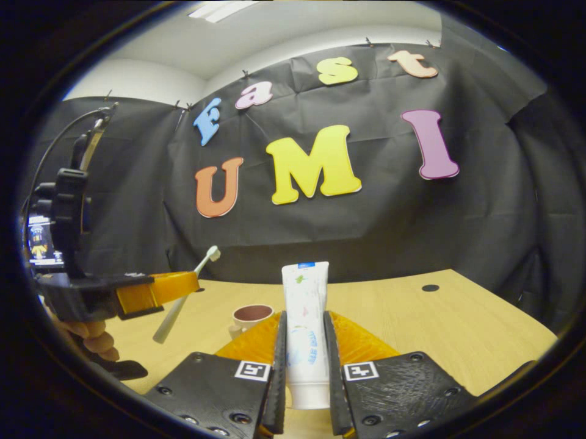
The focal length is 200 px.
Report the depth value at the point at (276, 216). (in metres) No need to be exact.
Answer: 0.77 m
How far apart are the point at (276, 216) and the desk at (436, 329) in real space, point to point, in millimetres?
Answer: 681 mm
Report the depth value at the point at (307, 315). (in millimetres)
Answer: 117 mm
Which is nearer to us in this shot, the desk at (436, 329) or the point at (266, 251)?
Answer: The desk at (436, 329)
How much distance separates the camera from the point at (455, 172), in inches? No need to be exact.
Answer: 18 in
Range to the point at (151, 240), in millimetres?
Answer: 999 mm
